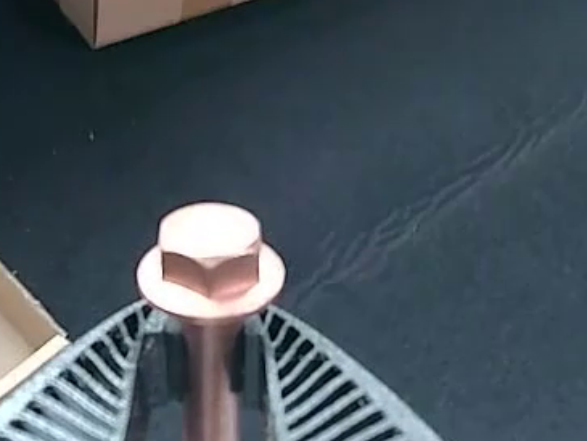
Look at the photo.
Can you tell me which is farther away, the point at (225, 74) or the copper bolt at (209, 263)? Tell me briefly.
The point at (225, 74) is more distant.
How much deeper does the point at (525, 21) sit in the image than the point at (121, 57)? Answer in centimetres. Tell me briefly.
Just about 14 centimetres.
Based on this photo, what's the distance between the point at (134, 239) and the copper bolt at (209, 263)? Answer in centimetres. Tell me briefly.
My estimate is 25 centimetres.
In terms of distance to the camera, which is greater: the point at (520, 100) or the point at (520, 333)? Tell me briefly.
That would be the point at (520, 100).
